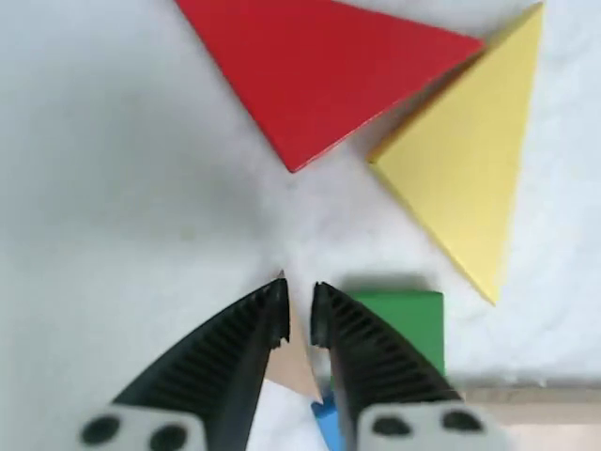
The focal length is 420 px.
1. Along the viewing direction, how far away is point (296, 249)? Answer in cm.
Around 14.2 cm.
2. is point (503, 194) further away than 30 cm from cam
no
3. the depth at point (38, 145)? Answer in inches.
Roughly 4.8 in.
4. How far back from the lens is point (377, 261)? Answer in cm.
14.8 cm or so.
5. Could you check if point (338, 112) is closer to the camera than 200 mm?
yes
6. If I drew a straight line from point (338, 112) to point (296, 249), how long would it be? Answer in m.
Approximately 0.047 m.
